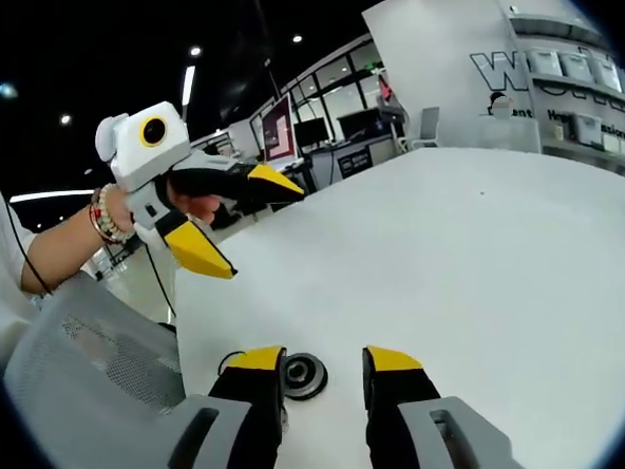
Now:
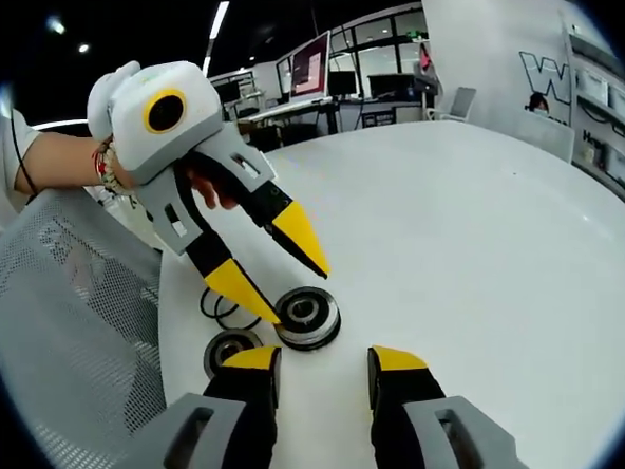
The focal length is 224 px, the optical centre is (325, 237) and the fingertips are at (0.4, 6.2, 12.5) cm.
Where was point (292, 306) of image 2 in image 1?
[289, 369]
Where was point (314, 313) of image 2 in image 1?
[304, 373]
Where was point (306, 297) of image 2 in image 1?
[298, 361]
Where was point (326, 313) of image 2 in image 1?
[314, 371]
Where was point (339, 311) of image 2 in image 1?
[325, 367]
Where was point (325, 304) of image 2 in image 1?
[313, 366]
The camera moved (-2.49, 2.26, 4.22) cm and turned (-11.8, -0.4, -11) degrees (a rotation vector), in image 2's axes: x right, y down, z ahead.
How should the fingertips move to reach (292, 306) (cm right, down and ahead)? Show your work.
In image 1: (289, 369)
Lens distortion: too large to triangulate
Estimated depth ≈ 13.8 cm
Right of the camera ≈ -2.1 cm
Down from the camera ≈ 4.5 cm
Offset = (right, down, depth) − fingertips = (-2.1, 4.5, 13.8) − (0.4, 6.2, 12.5) = (-2.5, -1.7, 1.3) cm
Between the fingers? maybe
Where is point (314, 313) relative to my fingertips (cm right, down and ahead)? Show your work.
In image 1: (304, 373)
Lens distortion: too large to triangulate
Estimated depth ≈ 13.2 cm
Right of the camera ≈ -0.7 cm
Down from the camera ≈ 4.7 cm
Offset = (right, down, depth) − fingertips = (-0.7, 4.7, 13.2) − (0.4, 6.2, 12.5) = (-1.1, -1.5, 0.7) cm
Between the fingers? maybe
